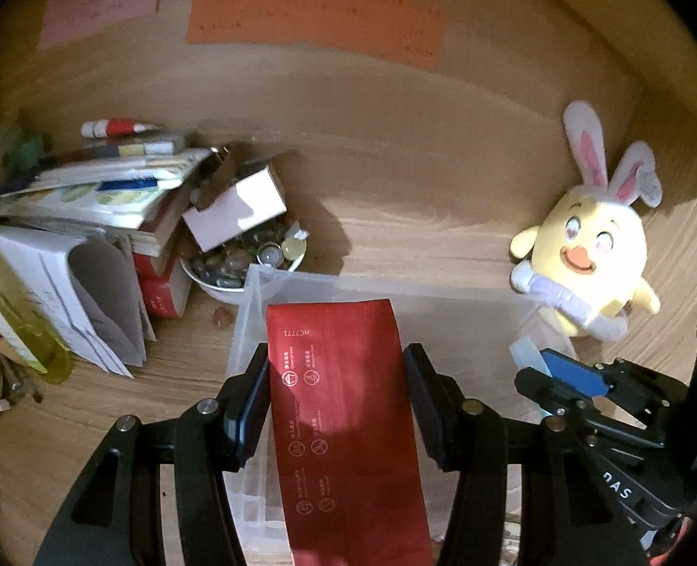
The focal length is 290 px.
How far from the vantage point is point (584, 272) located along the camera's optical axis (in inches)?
9.35

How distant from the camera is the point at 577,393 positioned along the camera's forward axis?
0.117 metres

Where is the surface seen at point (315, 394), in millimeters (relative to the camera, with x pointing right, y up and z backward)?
(-11, -40, -98)

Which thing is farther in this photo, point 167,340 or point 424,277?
point 424,277

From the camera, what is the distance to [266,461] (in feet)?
0.543

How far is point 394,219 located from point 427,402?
250mm

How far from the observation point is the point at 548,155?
26.3 cm

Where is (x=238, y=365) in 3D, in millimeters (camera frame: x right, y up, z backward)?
(-55, -42, -136)

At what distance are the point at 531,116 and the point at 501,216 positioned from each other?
5.29 inches

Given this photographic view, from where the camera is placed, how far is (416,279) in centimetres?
33.5

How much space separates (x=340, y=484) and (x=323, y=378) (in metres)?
0.040

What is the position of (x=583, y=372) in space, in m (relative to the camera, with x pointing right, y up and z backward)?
(0.151, -0.058, -0.136)

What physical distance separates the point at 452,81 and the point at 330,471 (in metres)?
0.289

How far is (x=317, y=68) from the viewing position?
0.187 m

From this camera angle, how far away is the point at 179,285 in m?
0.210

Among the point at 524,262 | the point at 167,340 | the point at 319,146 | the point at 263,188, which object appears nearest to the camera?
the point at 263,188

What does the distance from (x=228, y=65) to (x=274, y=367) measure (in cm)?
22.4

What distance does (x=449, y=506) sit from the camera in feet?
0.520

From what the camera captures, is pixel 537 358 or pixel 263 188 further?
pixel 263 188

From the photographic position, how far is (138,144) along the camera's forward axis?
15.9cm

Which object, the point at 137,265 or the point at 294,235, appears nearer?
the point at 137,265

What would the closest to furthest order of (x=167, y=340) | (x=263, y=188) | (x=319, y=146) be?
(x=263, y=188), (x=167, y=340), (x=319, y=146)

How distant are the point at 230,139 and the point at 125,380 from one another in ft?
0.731
